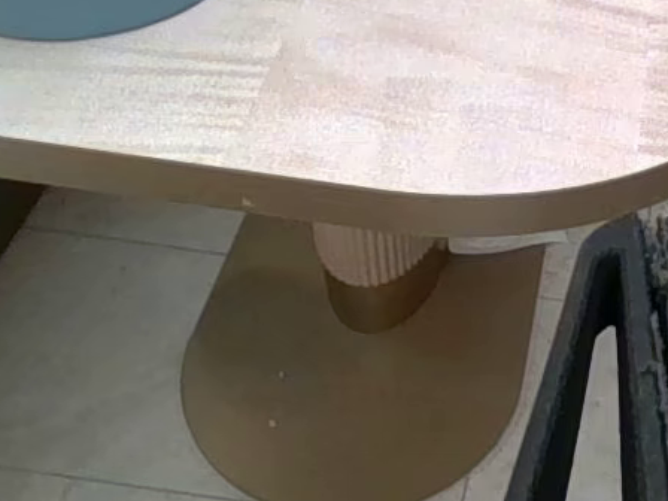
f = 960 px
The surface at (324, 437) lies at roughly 1.05 metres from the camera.
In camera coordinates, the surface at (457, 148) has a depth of 0.33 metres.
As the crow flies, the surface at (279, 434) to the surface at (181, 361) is 0.16 metres.
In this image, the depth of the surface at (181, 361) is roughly 1.15 metres.
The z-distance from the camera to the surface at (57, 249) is 1.30 metres.
